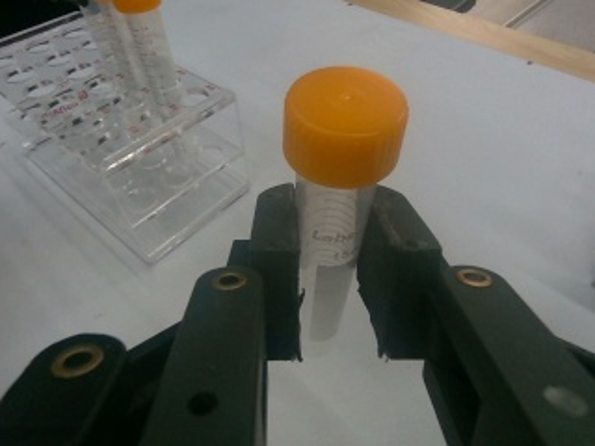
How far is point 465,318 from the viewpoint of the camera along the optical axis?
63 mm

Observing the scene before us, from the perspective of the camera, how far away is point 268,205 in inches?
3.62

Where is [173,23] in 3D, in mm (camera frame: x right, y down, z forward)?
(-130, -210, 423)

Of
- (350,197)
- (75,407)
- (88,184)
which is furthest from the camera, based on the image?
(88,184)

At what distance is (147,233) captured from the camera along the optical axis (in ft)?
0.791

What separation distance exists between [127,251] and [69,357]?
188 millimetres

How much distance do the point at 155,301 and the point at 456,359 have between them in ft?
0.582

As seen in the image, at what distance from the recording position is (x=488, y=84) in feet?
1.111

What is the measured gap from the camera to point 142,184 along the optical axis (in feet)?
0.741

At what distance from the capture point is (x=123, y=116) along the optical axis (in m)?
0.205

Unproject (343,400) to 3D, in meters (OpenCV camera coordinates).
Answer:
(0.020, 0.079, 0.180)

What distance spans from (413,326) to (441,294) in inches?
0.44

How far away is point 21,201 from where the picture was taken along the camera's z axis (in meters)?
0.262

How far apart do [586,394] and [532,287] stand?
188mm

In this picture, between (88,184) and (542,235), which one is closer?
(542,235)

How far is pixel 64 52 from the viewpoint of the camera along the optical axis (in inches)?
9.79

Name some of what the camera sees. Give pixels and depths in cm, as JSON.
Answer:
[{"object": "tube", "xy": [343, 119], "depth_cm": 6.4}]

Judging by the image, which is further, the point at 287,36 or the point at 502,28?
the point at 502,28
